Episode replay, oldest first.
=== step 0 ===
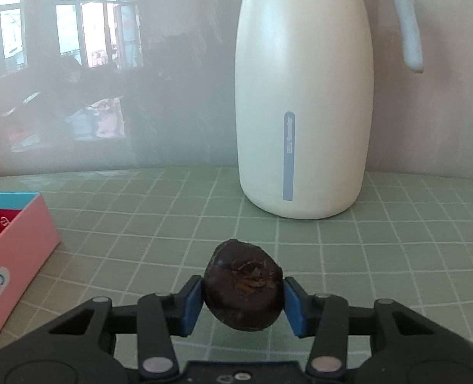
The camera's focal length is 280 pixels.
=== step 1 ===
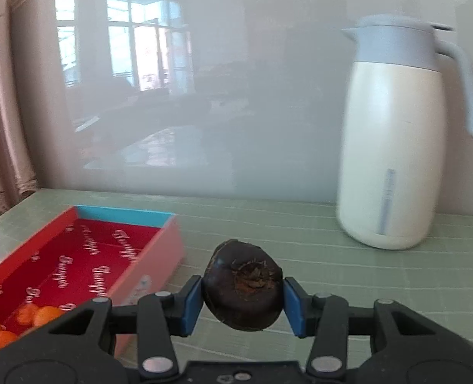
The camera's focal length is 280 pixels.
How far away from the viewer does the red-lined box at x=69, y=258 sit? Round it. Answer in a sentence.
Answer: I'd say 13 inches.
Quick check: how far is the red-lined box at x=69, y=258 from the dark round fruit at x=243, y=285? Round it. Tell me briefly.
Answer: ~13 inches
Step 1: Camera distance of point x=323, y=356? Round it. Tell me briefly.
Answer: 2 inches or so.
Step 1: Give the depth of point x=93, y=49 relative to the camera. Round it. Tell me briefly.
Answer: About 19 inches from the camera.
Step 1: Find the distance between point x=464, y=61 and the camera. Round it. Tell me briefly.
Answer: Looks like 8 inches.
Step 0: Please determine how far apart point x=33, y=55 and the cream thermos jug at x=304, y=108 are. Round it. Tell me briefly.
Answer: Roughly 18 inches.
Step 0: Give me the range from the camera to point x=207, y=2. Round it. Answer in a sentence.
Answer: That's 12 inches.
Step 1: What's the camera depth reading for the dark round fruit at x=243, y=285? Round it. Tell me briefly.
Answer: About 4 inches from the camera.
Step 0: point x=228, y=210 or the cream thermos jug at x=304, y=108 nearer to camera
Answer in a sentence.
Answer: It's the cream thermos jug at x=304, y=108.
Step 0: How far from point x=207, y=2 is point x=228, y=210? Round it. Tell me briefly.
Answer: Roughly 10 inches in a straight line.
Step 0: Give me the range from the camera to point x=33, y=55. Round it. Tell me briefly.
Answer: Somewhere near 14 inches.
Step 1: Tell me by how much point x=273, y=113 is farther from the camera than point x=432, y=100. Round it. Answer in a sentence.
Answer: It's 7 inches deeper.
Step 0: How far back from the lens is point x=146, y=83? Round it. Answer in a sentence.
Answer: That's 14 inches.
